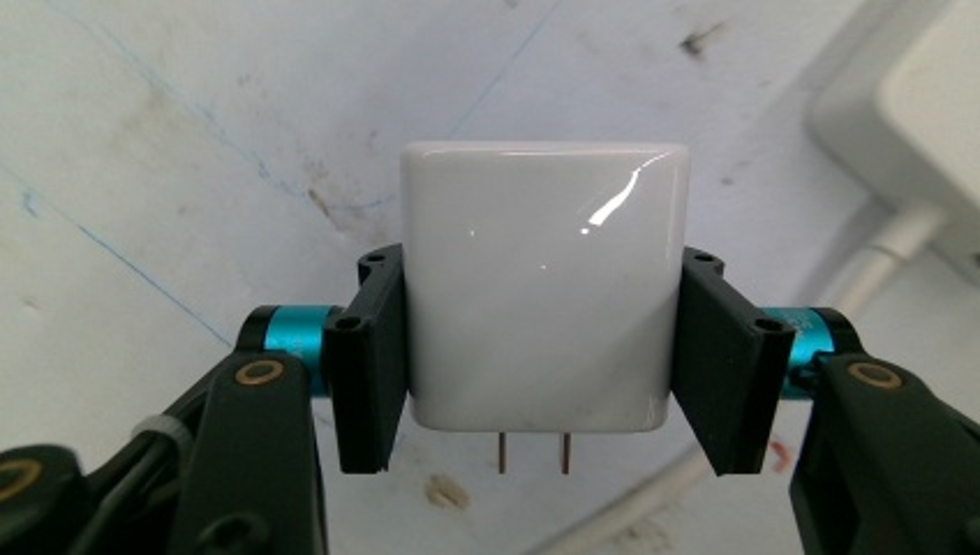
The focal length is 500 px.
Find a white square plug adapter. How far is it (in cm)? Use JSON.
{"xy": [546, 220], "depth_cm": 8.6}
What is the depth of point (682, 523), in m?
0.170
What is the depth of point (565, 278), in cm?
8.8
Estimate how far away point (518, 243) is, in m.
0.086
